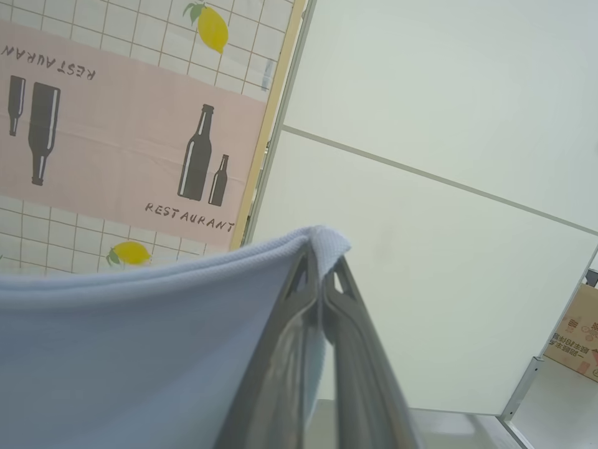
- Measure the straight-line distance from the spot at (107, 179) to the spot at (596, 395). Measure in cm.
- 256.4 centimeters.
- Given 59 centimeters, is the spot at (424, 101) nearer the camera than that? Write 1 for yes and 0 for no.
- 0
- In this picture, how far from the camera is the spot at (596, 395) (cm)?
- 163.9 centimeters.
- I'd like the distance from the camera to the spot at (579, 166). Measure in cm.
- 89.6 centimeters.
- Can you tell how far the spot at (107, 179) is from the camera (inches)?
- 23.7 inches.
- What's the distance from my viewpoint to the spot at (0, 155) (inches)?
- 22.2 inches.
